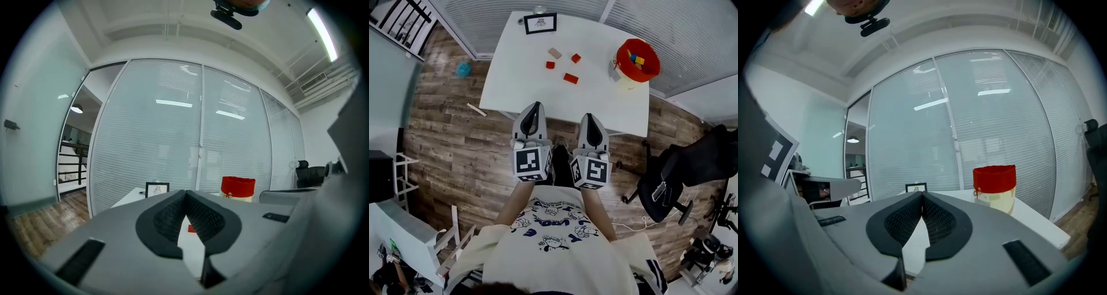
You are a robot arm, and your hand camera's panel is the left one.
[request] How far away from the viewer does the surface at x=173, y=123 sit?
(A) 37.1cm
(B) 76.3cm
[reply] B
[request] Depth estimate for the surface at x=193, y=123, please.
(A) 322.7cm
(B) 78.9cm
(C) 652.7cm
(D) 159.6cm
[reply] B
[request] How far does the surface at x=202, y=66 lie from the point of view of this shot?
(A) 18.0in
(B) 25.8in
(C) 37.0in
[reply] C
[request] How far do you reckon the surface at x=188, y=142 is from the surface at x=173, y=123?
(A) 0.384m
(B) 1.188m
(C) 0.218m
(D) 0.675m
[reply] C
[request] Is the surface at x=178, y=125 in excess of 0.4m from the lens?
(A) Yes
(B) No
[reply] A
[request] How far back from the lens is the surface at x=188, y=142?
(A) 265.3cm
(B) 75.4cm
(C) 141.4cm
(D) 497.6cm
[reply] B
